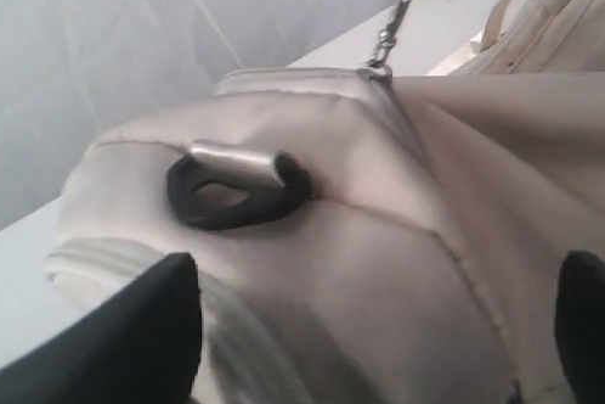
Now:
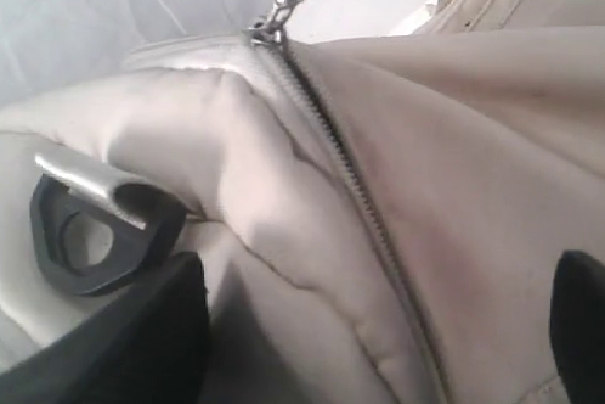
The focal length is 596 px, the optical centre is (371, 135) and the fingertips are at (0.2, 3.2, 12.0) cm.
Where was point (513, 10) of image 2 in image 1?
[554, 52]
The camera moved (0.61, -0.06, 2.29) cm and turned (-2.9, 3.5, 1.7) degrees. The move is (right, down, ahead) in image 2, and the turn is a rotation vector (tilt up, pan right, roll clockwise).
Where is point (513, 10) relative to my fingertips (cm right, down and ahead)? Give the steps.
Match in image 1: (554, 52)
Lens distortion: small
With the camera's turn undone = (554, 52) rotated by (2.9, -3.5, -1.7) degrees = (513, 18)
Parallax in y = 18 - 10 = 8 px, too small to triangulate
Depth by eye: about 26.5 cm
Right of the camera = (x - centre x) * depth / focal length = (513 - 371) * 26.5 / 596 = 6.3 cm
Down from the camera = (y - centre y) * depth / focal length = (10 - 135) * 26.5 / 596 = -5.6 cm
Offset = (right, down, depth) - fingertips = (6.3, -5.6, 26.5) - (0.2, 3.2, 12.0) = (6.1, -8.8, 14.5) cm
Between the fingers? no
